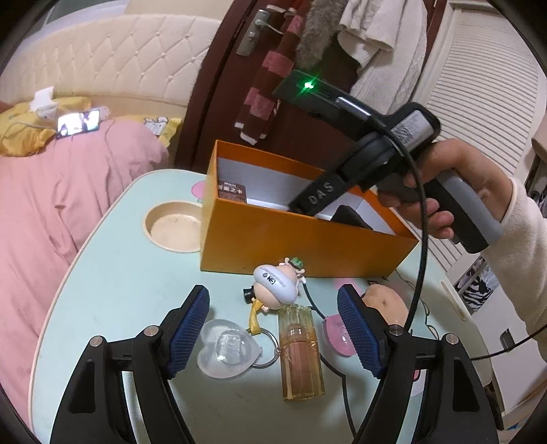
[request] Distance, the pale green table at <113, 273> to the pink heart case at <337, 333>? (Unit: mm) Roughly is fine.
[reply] 174
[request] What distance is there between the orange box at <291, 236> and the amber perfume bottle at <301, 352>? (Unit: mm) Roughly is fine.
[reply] 81
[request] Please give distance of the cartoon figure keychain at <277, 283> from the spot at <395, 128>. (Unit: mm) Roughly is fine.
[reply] 125
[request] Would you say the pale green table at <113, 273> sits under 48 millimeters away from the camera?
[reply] no
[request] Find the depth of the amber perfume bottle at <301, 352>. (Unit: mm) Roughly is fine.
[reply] 112
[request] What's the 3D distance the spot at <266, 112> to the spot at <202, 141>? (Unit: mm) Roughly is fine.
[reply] 256
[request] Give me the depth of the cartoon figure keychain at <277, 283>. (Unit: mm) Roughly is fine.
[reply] 134
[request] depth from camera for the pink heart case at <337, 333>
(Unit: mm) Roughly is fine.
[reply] 143
